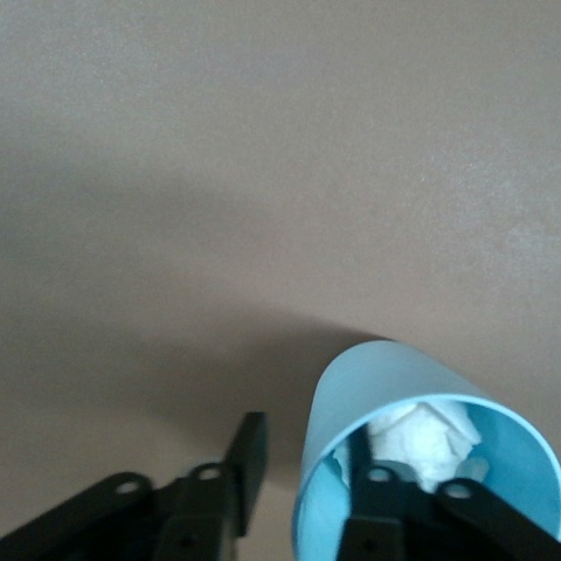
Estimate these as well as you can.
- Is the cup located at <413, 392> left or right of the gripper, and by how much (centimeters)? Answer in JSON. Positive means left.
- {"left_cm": -3.3}
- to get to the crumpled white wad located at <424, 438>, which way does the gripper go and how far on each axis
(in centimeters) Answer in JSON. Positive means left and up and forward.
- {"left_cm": -4.3, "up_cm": 0.7, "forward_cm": 0.0}
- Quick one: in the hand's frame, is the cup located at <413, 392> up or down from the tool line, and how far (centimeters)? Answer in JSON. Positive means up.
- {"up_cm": 3.5}
